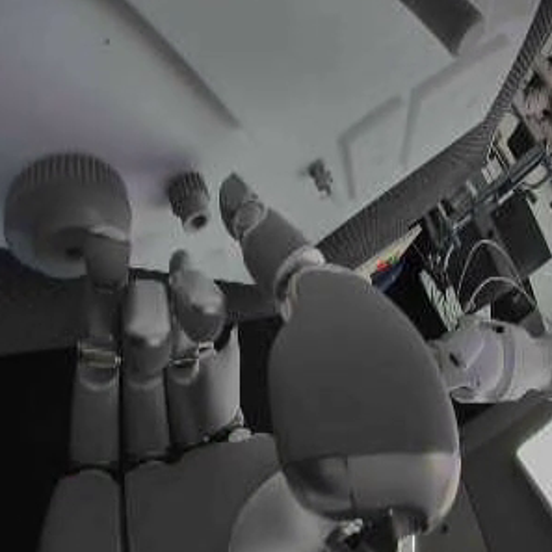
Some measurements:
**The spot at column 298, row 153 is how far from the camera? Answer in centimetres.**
around 15.4cm

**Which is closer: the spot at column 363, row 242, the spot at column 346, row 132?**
the spot at column 346, row 132

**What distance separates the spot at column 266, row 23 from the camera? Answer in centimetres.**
around 7.2cm

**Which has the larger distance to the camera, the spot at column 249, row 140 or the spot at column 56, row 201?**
the spot at column 249, row 140

